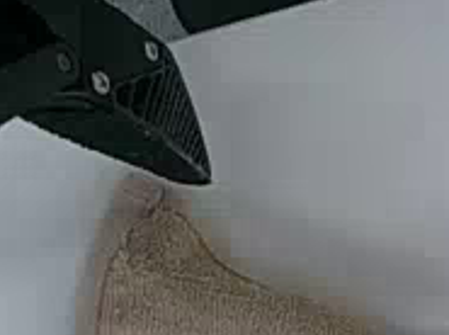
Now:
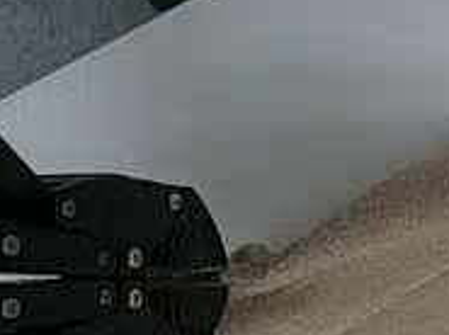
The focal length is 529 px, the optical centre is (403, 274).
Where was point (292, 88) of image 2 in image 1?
[240, 174]
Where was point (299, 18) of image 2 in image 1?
[262, 97]
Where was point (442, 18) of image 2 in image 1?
[436, 125]
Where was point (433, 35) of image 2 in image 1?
[421, 142]
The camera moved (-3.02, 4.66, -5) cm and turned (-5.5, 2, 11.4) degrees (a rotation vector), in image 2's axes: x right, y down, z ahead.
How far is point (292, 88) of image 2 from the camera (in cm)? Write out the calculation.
Same point in image 1: (240, 174)
Lens distortion: small
With the camera's turn undone = (240, 174) rotated by (5.5, -2, -11.4) degrees = (194, 157)
Shift in x = 194 - 292 = -98 px
Pixels from centre = 194 - 403 = -209 px
Depth = (focal length * move right - pixels from centre * move ahead) / shift = (529 * (-3.02) - (-209) * (-5)) / (-98) = (-1597.58 - 1045) / (-98) = -2642.58 / (-98) = 27.0 cm
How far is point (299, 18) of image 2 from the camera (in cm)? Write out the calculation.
Same point in image 1: (262, 97)
Lens distortion: small
With the camera's turn undone = (262, 97) rotated by (5.5, -2, -11.4) degrees = (198, 72)
Shift in x = 198 - 299 = -101 px
Pixels from centre = 198 - 403 = -205 px
Depth = (focal length * move right - pixels from centre * move ahead) / shift = (529 * (-3.02) - (-205) * (-5)) / (-101) = (-1597.58 - 1025) / (-101) = -2622.58 / (-101) = 26.0 cm
